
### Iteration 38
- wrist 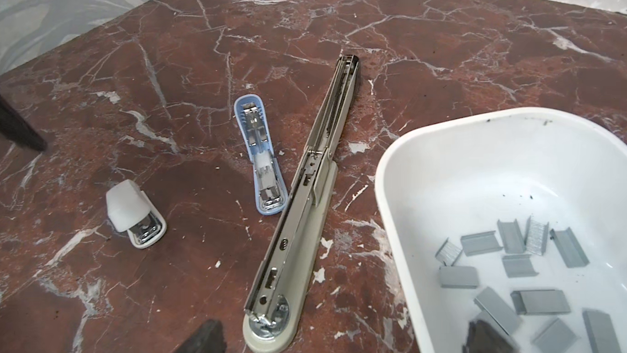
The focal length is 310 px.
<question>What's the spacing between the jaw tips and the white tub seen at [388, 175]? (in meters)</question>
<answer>The fingertips are 0.126 meters from the white tub seen at [388, 175].</answer>

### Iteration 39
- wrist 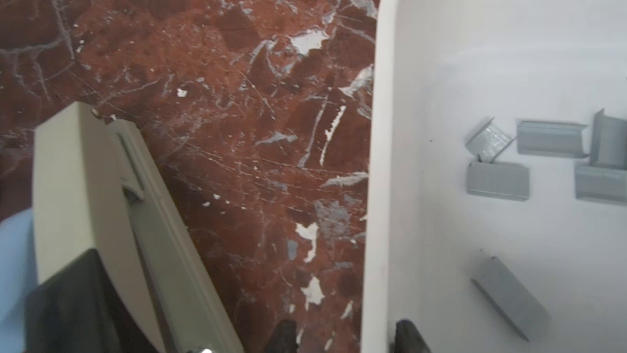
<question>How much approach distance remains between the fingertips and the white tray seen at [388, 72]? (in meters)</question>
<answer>The white tray seen at [388, 72]: 0.028 meters.</answer>
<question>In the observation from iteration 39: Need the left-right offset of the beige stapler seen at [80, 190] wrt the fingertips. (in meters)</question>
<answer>0.098 meters left, roughly.</answer>
